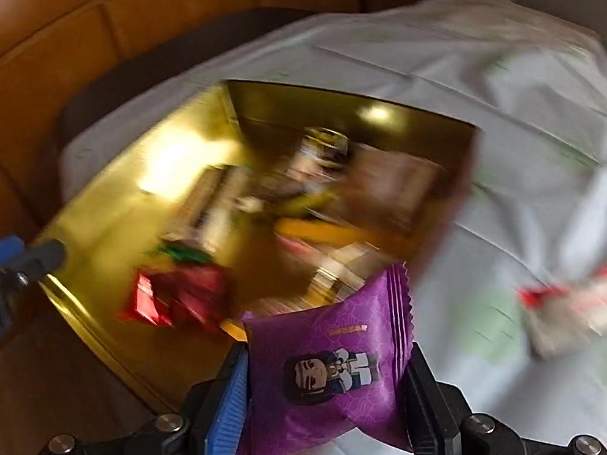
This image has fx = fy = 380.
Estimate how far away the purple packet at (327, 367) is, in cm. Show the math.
Physical size ~ 4.8 cm
Edges: (249, 378), (410, 357)
Size in the image = sqrt((410 - 249)**2 + (378 - 357)**2) = 162 px
Depth = focal length * physical size / size in the image = 380 * 4.8 / 162 = 11.3 cm
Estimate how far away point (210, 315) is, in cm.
22.6
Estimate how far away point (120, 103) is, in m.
0.507
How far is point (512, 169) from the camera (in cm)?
29.1
